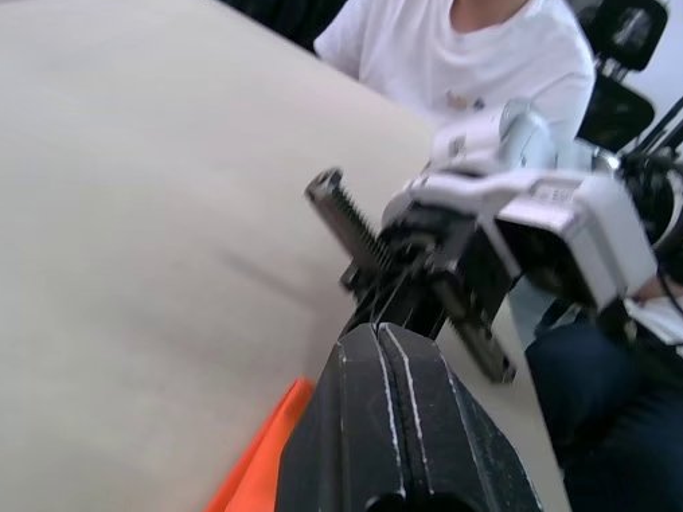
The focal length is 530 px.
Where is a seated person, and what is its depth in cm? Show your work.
Position in the image: (459, 51)
Edge pixels: (323, 32), (594, 65)
Size in the image = √((594 - 323)² + (65 - 32)²) = 273 px
Real size ≈ 46.0 cm
Depth = focal length × real size / size in the image = 530 × 46.0 / 273 = 89.3 cm
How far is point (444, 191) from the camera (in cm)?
22.5
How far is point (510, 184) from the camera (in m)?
0.203
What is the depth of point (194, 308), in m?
0.205
